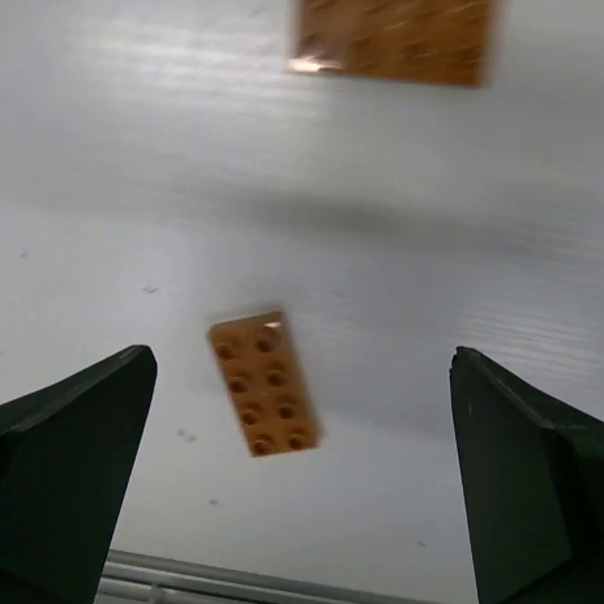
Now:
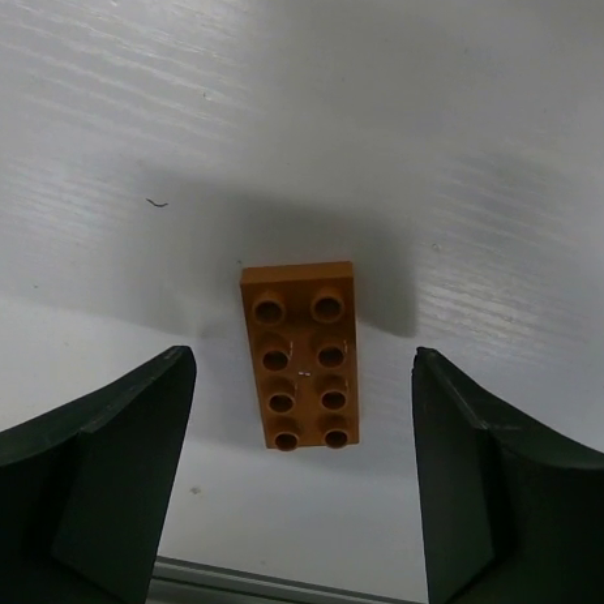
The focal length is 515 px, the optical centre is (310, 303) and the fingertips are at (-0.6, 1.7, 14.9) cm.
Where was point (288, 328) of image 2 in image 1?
[244, 361]
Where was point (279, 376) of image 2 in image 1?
[245, 398]
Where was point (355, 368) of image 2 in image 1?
[299, 387]
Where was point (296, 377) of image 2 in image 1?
[258, 398]
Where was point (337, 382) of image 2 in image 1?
[285, 399]
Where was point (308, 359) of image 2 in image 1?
[263, 383]
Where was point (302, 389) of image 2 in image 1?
[264, 406]
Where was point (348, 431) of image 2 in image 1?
[304, 436]
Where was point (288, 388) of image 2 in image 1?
[253, 406]
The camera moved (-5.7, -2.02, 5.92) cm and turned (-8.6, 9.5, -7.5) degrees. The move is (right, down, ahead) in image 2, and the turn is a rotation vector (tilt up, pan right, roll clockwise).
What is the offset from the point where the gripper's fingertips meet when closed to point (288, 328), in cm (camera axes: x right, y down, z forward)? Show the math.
In image 1: (244, 361)
Lens distortion: small
With the camera's turn undone = (244, 361) rotated by (8.6, -9.5, 7.5) degrees = (153, 269)
Disparity in x = 153 - 288 = -135 px
Pixels from centre = 153 - 310 = -157 px
Depth = (focal length * move right - pixels from centre * move ahead) / disparity = (515 * (-5.7) - (-157) * 5.92) / (-135) = (-2935.5 - (-929.44)) / (-135) = -2006.06 / (-135) = 14.9 cm
Right of the camera = (x - centre x) * depth / focal length = (288 - 310) * 14.9 / 515 = -0.6 cm
Down from the camera = (y - centre y) * depth / focal length = (328 - 303) * 14.9 / 515 = 0.7 cm
From the fingertips = (right, down, depth) - fingertips = (-0.6, 0.7, 14.9) - (-0.6, 1.7, 14.9) = (0.0, -1.0, 0.0) cm
Between the fingers? maybe
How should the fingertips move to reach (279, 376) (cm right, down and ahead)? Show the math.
In image 1: (245, 398)
Lens distortion: small
With the camera's turn undone = (245, 398) rotated by (8.6, -9.5, 7.5) degrees = (150, 307)
Disparity in x = 150 - 279 = -129 px
Pixels from centre = 150 - 310 = -160 px
Depth = (focal length * move right - pixels from centre * move ahead) / disparity = (515 * (-5.7) - (-160) * 5.92) / (-129) = (-2935.5 - (-947.2)) / (-129) = -1988.3 / (-129) = 15.4 cm
Right of the camera = (x - centre x) * depth / focal length = (279 - 310) * 15.4 / 515 = -0.9 cm
Down from the camera = (y - centre y) * depth / focal length = (376 - 303) * 15.4 / 515 = 2.2 cm
From the fingertips = (right, down, depth) - fingertips = (-0.9, 2.2, 15.4) - (-0.6, 1.7, 14.9) = (-0.3, 0.5, 0.5) cm
Between the fingers? yes
